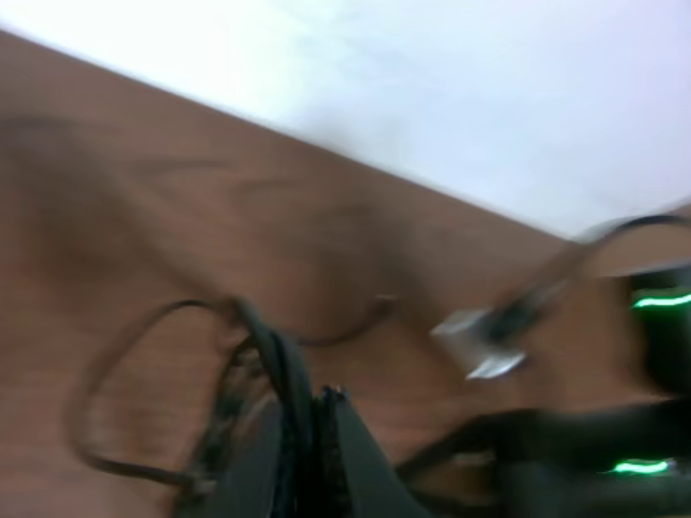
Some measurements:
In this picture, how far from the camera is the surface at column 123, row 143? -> roughly 392 mm
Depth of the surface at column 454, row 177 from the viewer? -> roughly 685 mm
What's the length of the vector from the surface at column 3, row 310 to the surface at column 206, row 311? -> roughly 146 mm
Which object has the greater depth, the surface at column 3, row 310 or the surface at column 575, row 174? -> the surface at column 575, row 174
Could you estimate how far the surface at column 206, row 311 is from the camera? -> roughly 387 mm
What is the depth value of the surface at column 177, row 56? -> roughly 420 mm
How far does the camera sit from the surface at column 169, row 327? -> roughly 361 mm
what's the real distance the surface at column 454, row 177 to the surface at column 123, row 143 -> roughly 455 mm
